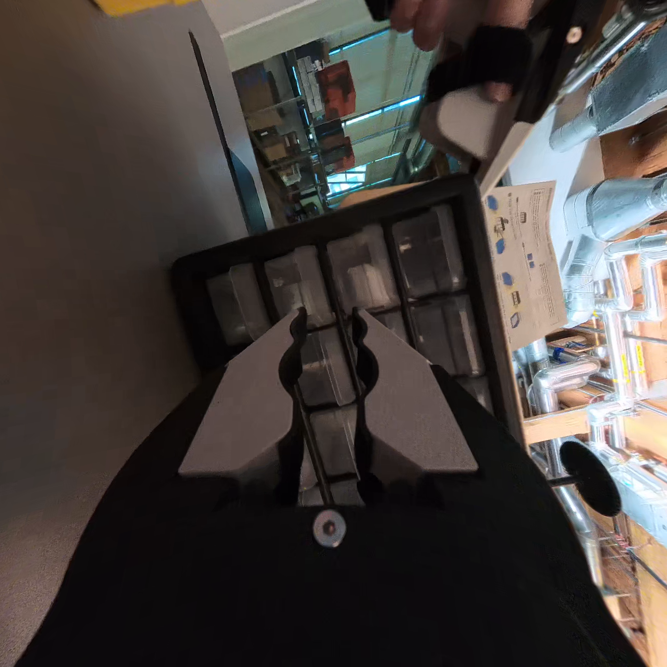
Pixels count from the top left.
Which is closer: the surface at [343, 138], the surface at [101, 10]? Should be the surface at [101, 10].
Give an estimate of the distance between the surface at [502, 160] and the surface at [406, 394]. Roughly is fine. roughly 7in
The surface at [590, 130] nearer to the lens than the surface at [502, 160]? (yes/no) No
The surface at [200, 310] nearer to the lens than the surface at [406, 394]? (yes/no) No
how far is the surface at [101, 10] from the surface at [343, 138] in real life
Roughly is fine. My estimate is 189in.
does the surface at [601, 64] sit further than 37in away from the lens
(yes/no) Yes
